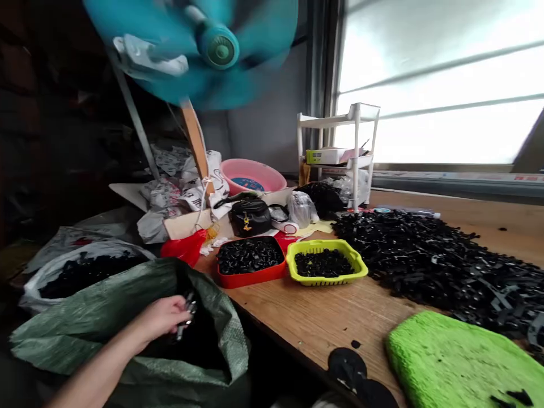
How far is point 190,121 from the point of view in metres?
0.53

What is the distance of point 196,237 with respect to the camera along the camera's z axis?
55.9 cm

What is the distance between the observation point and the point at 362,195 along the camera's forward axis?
2.634 feet

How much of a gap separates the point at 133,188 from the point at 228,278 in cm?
74.0

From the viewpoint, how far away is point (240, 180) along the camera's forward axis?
1.05 metres

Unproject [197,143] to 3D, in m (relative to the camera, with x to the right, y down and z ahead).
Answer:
(-0.217, -0.235, 0.546)

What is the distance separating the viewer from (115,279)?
44.9 cm

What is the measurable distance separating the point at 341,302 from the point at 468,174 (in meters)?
0.79

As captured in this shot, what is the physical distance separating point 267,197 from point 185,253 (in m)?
0.39

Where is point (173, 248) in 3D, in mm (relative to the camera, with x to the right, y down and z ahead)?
(-290, 178, 555)

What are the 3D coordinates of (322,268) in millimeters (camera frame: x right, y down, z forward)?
(135, 226, 458)

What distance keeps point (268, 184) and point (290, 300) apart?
29.88 inches

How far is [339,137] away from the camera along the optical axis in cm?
96.3

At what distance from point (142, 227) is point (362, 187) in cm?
91.3

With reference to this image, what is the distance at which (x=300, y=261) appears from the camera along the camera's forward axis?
494 millimetres

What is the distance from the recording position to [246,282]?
42.2cm

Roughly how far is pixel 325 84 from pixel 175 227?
1067mm

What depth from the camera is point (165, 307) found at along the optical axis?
0.35 metres
